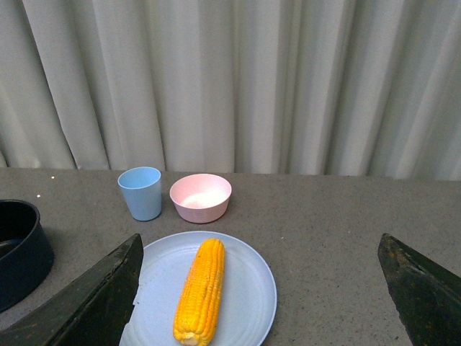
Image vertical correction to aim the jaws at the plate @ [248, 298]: down
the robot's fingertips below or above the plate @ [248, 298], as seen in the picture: above
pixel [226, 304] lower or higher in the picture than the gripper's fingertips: lower
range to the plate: 0.389 meters
